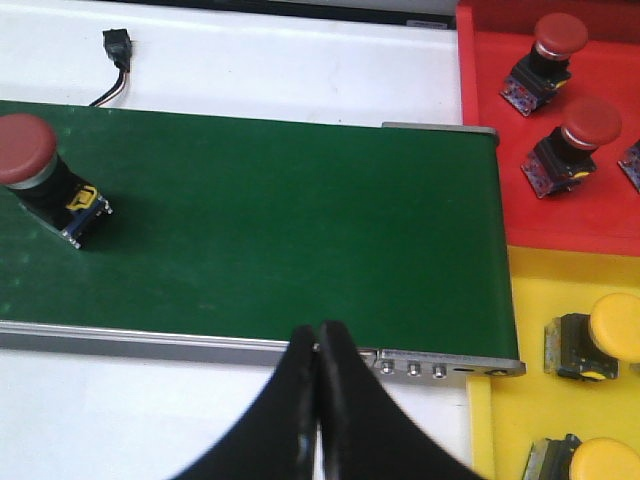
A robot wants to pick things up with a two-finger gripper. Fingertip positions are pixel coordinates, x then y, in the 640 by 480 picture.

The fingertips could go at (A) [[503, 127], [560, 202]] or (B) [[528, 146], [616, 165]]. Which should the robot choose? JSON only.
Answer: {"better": "B", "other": "misses"}

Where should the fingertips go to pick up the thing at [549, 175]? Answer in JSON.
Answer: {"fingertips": [[535, 123], [610, 170]]}

